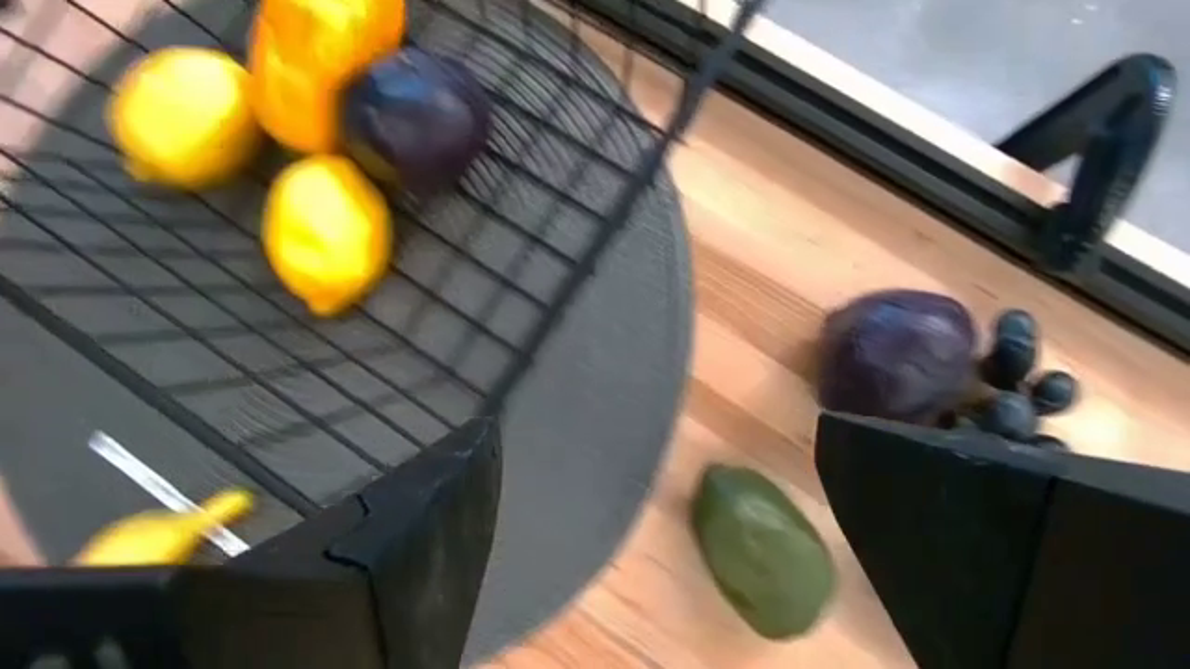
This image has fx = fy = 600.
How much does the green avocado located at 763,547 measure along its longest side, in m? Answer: 0.070 metres.
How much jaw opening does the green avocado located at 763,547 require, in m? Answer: 0.046 metres.
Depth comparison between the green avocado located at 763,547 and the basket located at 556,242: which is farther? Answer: The basket.
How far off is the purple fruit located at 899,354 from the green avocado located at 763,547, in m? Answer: 0.090 metres.
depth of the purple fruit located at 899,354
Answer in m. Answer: 0.226 metres.
